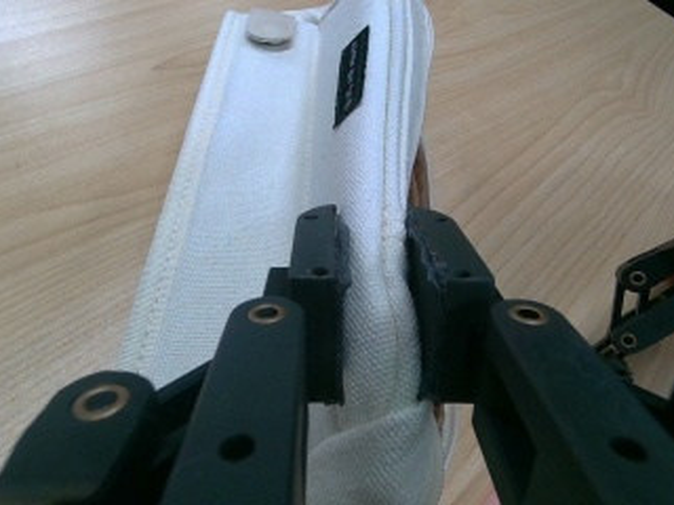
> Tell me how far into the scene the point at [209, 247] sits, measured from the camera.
18.6 centimetres from the camera.
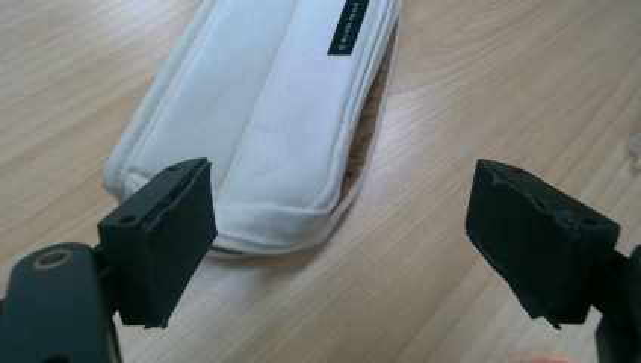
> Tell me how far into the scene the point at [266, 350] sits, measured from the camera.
14.9 centimetres from the camera.
